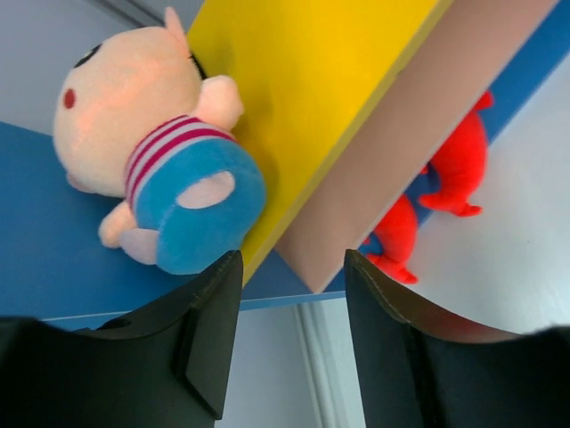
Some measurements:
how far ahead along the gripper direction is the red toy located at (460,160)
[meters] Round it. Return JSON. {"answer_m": 0.20}
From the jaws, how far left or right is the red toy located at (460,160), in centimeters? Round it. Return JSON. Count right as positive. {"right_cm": 18}
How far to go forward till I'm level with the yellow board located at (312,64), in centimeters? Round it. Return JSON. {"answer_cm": 14}
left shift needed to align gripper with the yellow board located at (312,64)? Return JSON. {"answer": false}
